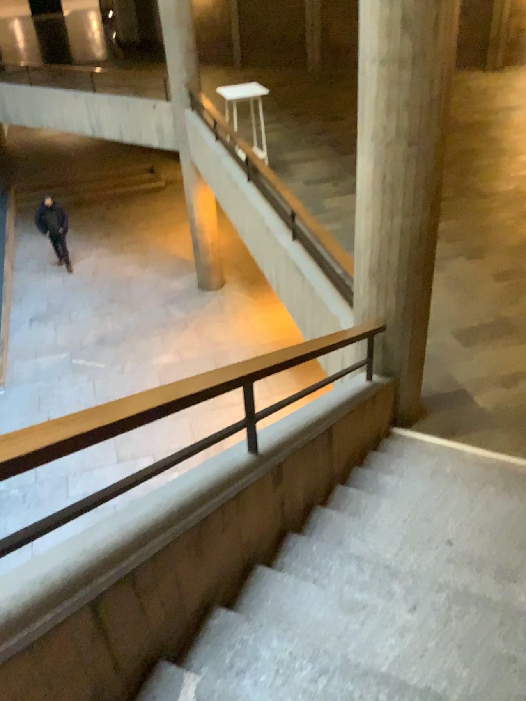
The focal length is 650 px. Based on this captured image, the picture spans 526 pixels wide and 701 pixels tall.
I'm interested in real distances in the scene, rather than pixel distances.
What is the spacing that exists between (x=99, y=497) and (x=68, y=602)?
29 cm

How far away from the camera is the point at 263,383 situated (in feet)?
9.05

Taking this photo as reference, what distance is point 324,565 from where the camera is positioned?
275 cm

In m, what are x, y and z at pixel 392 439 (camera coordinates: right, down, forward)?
(0.92, 0.63, 4.65)

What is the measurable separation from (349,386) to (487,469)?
1165 mm

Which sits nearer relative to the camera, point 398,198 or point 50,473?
point 50,473

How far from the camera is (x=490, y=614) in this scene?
2.54 metres

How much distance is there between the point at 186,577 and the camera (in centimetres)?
213

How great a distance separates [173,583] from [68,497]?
55 cm

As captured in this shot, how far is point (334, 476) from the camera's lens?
3.56m

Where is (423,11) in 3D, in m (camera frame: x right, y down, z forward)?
(0.82, -1.74, 3.36)

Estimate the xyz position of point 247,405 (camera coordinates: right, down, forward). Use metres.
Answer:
(-0.06, 0.22, 2.62)

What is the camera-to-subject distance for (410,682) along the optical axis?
211 cm

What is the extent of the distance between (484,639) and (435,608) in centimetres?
21

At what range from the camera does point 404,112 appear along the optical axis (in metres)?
3.69

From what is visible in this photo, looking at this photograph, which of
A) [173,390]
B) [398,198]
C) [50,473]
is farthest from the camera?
[398,198]

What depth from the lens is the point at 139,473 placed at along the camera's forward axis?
2.14 m

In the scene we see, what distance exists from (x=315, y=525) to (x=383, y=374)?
1645 mm

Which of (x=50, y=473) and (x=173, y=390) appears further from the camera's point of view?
(x=173, y=390)

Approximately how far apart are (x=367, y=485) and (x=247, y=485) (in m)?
1.41

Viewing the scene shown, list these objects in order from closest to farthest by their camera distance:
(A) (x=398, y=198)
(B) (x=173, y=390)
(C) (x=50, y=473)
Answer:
(C) (x=50, y=473) < (B) (x=173, y=390) < (A) (x=398, y=198)

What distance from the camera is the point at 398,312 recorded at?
14.4ft
